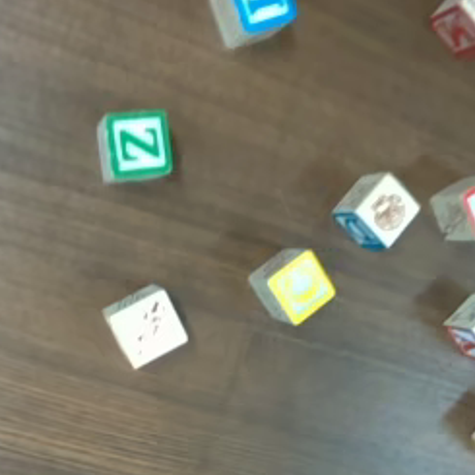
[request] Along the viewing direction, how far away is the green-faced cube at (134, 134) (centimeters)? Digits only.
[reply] 29.8
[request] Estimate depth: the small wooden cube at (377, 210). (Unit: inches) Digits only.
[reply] 13.4
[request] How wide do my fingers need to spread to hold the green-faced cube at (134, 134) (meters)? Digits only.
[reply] 0.033
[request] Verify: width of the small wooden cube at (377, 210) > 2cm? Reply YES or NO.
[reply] YES
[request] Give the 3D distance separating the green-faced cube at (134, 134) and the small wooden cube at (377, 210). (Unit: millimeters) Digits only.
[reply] 135
